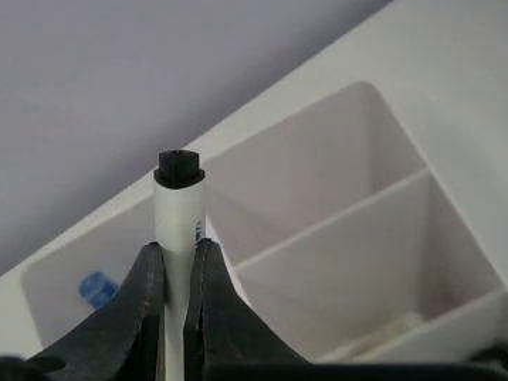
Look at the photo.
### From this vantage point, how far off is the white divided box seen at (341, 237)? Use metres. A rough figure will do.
0.24 metres

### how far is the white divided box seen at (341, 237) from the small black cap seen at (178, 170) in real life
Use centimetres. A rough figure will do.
13 centimetres

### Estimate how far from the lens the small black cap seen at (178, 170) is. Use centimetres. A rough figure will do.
13 centimetres

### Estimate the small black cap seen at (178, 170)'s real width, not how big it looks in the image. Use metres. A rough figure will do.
0.01 metres

